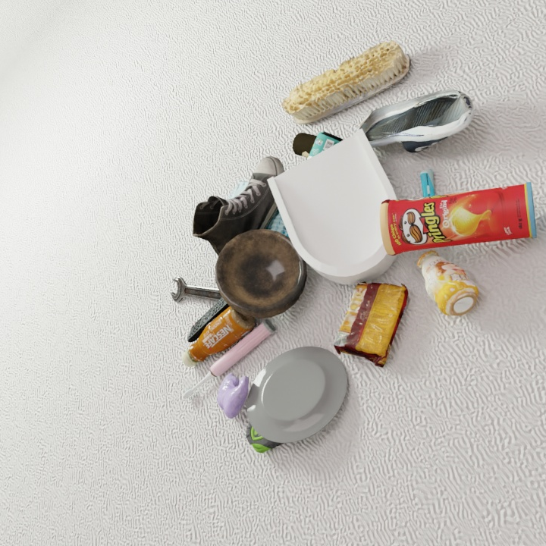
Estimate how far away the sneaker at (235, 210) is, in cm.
132.4
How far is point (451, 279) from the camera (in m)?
1.005
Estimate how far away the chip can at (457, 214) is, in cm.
102.9
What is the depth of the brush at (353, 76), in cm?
138.4
